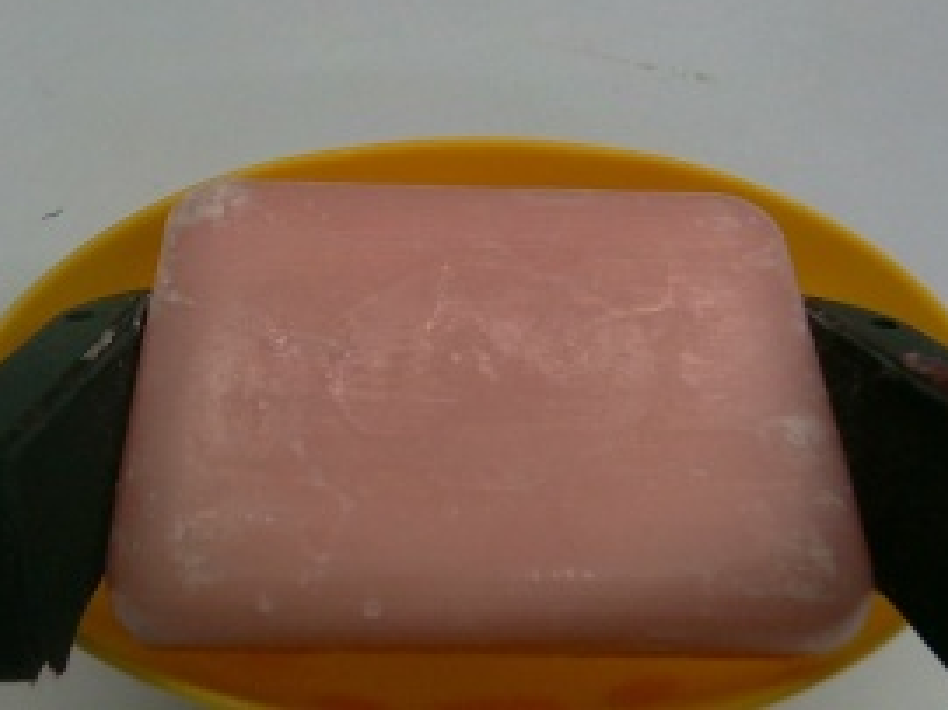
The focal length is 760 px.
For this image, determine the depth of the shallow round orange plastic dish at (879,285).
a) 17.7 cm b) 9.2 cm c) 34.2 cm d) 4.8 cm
b
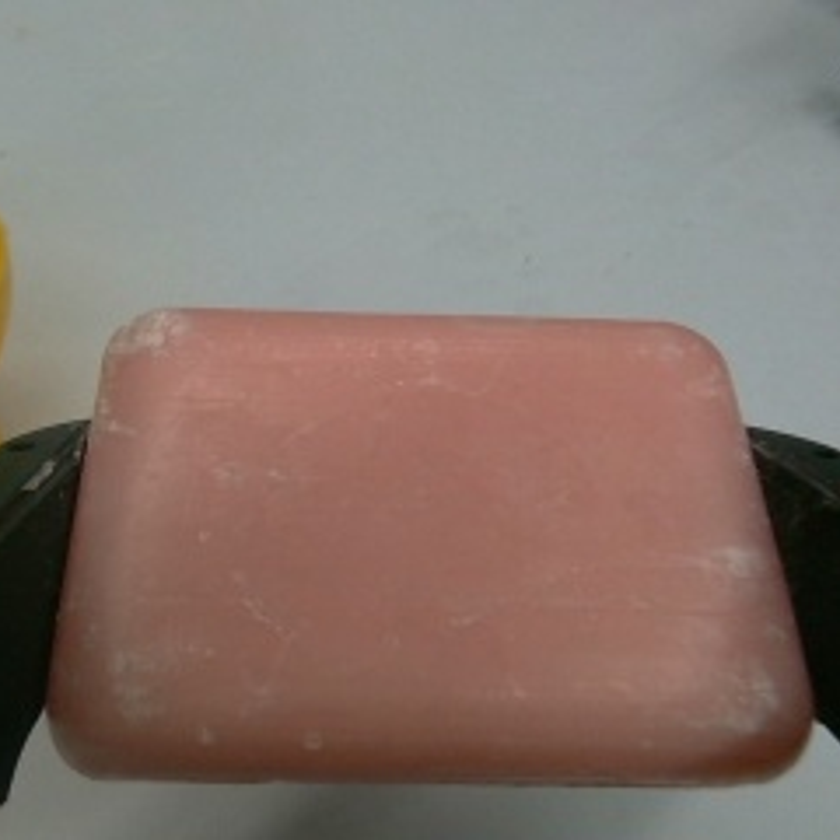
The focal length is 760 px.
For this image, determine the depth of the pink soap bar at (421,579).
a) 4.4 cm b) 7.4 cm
b
